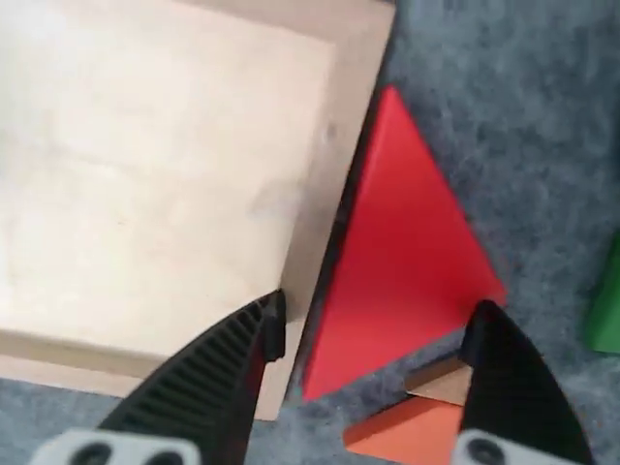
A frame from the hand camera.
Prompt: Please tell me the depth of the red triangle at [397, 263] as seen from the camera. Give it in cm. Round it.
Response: approx. 12 centimetres

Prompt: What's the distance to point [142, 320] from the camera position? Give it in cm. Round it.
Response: approx. 13 centimetres

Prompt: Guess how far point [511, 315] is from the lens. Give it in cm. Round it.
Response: approx. 13 centimetres

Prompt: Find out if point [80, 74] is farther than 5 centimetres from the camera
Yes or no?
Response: yes

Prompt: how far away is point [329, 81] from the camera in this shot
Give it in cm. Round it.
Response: approx. 10 centimetres

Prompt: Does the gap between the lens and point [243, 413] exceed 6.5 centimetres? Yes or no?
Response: yes

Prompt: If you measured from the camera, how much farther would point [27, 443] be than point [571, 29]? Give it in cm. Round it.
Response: approx. 6 centimetres

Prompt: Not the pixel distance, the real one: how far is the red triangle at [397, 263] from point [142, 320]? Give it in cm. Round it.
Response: approx. 8 centimetres

